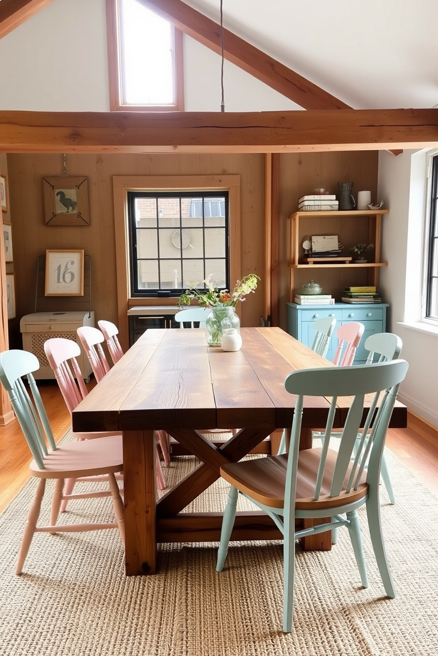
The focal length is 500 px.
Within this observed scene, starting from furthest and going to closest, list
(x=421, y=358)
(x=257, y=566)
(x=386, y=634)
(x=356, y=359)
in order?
(x=356, y=359)
(x=421, y=358)
(x=257, y=566)
(x=386, y=634)

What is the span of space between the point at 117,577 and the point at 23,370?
90cm

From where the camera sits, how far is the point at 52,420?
4.01 meters

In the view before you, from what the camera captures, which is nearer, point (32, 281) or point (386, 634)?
point (386, 634)

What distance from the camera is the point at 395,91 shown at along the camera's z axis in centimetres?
389

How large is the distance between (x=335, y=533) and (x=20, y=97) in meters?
4.53

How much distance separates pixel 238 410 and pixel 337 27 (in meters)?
3.17

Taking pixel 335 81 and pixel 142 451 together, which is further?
pixel 335 81

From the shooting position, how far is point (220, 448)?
210 cm

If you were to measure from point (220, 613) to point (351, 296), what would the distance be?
375cm

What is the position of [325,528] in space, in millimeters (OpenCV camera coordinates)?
(362, 685, 1686)

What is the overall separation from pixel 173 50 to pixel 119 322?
109 inches

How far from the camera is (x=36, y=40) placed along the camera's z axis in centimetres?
460

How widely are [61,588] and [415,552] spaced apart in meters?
1.45

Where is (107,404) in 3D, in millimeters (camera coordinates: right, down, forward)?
(-385, 263, 1713)

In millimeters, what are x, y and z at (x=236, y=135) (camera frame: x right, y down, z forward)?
(123, -1336, 3451)

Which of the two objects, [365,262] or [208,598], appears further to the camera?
[365,262]

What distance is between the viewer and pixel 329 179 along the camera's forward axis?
531cm

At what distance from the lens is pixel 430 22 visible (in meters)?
2.95

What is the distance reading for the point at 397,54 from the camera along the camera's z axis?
11.2 ft

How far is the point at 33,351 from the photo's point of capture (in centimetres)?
499

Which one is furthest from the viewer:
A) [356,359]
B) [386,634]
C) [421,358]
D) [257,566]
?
[356,359]

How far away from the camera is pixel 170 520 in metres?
2.00
